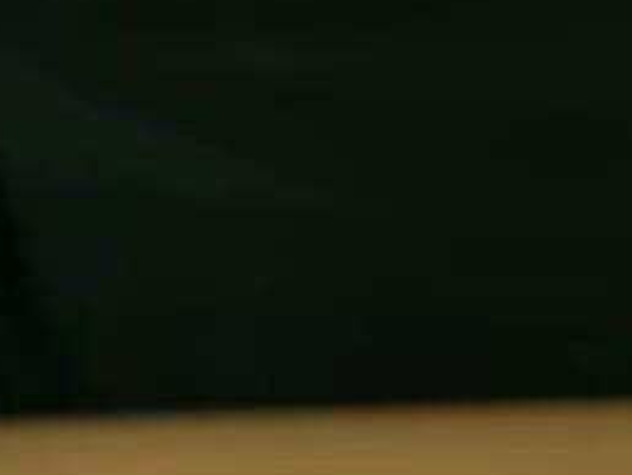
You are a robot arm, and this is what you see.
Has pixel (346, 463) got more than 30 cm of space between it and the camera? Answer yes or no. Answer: yes
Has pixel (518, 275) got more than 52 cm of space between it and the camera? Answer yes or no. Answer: yes
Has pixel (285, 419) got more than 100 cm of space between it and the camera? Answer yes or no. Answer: no
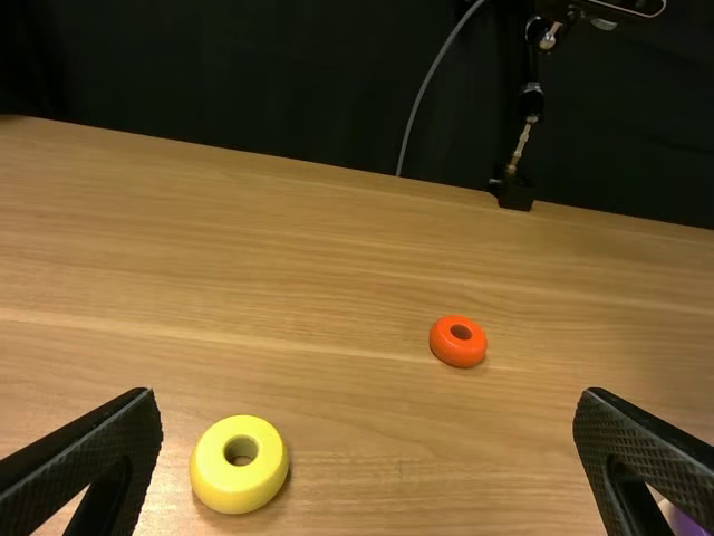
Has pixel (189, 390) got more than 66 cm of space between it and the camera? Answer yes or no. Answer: no
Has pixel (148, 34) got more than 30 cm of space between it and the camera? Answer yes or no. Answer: yes
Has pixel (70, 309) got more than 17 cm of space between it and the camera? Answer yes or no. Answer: yes
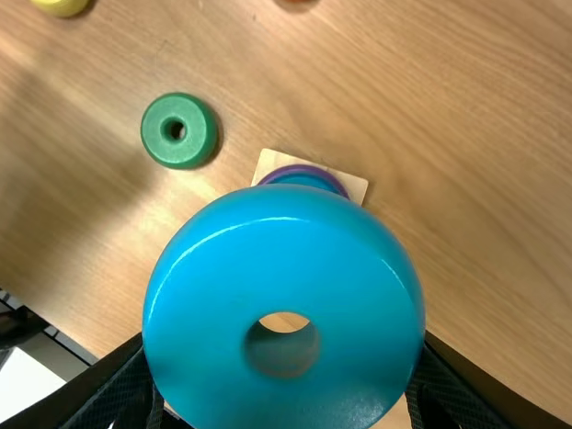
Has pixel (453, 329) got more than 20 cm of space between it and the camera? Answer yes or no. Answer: yes
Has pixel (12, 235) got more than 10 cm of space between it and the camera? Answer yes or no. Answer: yes
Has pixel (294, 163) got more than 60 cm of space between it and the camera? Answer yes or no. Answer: no
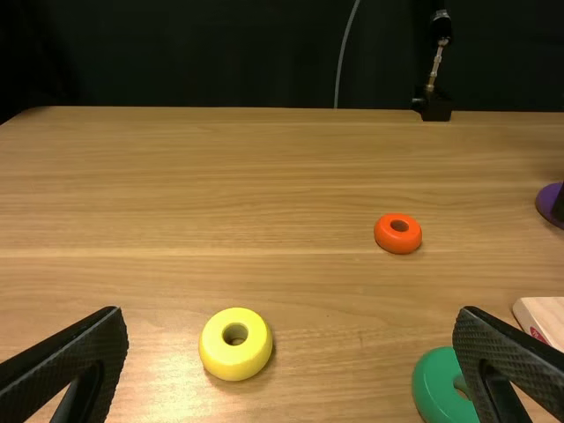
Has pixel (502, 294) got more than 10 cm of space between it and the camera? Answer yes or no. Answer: yes
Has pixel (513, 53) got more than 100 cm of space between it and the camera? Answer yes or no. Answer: no
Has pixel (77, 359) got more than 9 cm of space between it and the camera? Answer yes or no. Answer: no
